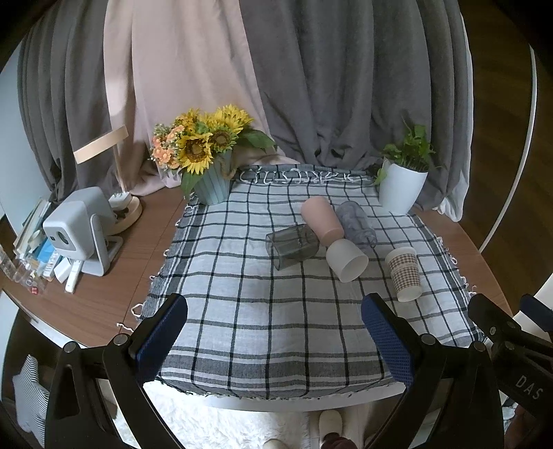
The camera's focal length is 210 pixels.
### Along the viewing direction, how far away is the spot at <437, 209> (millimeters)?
583 millimetres

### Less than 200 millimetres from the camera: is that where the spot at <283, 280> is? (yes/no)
no

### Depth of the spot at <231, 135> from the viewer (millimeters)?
437 millimetres

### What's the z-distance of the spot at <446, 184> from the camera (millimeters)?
497 millimetres

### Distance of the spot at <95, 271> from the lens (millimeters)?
385 millimetres

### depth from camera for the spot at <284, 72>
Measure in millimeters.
450 millimetres

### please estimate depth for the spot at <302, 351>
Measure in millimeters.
294 millimetres

